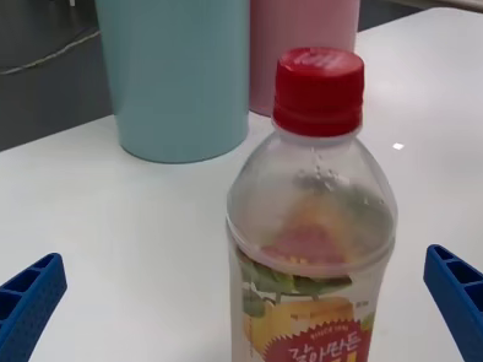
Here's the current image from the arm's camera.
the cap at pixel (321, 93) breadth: 2.9 cm
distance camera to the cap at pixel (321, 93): 15.5 cm
